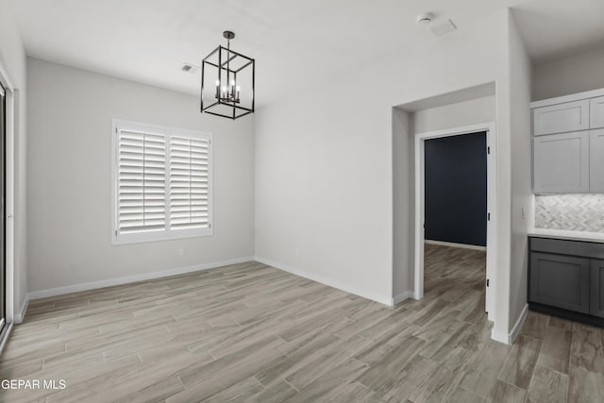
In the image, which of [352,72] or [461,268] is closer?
[352,72]

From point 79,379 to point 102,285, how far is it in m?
2.43

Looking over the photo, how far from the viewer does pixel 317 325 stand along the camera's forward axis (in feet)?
10.4

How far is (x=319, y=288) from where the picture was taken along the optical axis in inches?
172

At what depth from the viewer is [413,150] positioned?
393 cm

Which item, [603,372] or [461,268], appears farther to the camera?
[461,268]

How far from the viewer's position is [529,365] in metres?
2.41

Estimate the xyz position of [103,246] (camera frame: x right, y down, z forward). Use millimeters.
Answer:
(-2896, 660, 4348)

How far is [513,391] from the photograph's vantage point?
212 cm

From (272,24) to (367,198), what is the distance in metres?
2.32

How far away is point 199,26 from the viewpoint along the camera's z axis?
3080mm

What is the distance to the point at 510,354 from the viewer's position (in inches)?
101

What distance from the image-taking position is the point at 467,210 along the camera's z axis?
723cm

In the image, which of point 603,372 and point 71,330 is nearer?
point 603,372

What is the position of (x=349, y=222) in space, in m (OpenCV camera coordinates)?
(0.67, 0.29, 4.22)

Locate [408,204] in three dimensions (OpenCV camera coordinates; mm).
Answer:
(1405, 37, 3947)

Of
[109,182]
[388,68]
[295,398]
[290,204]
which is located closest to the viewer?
[295,398]

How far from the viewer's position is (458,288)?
4.31 metres

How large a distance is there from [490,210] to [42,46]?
5518 mm

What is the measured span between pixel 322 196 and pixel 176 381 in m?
3.07

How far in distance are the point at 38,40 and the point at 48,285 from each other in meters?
3.01

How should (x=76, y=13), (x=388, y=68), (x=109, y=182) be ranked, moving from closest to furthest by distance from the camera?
1. (x=76, y=13)
2. (x=388, y=68)
3. (x=109, y=182)

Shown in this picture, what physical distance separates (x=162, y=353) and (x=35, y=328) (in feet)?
5.09
